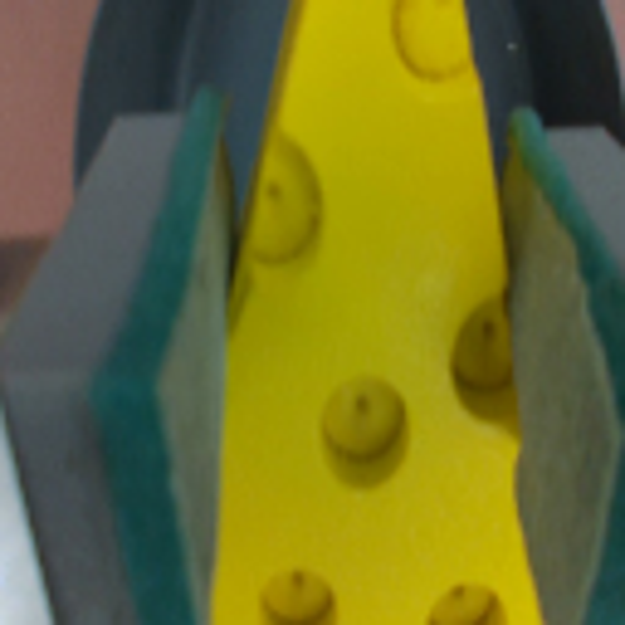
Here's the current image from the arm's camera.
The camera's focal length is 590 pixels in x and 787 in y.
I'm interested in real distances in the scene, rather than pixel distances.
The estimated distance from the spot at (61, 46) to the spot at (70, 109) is 0.6 in.
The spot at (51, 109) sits 8.3 in from the camera.
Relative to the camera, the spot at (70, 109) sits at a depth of 8.4 in.
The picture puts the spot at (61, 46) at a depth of 8.1 in.
